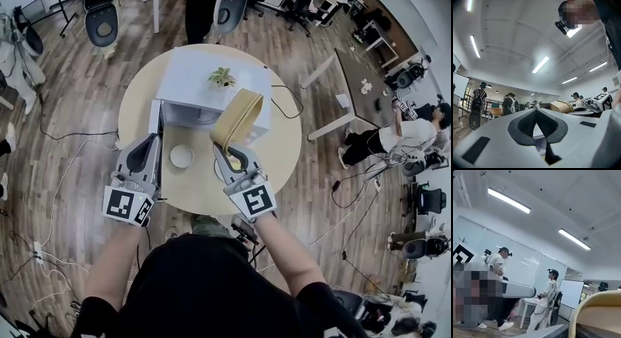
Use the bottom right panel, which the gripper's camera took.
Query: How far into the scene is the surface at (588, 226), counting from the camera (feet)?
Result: 10.7 ft or so.
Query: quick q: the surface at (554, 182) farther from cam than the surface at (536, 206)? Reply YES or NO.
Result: NO
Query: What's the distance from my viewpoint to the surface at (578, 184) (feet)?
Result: Roughly 7.6 ft from the viewpoint.
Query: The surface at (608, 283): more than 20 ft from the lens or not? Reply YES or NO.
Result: NO
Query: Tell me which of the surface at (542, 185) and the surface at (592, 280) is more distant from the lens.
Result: That's the surface at (592, 280).
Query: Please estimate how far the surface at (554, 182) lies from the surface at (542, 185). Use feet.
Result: Looks like 1.3 ft.
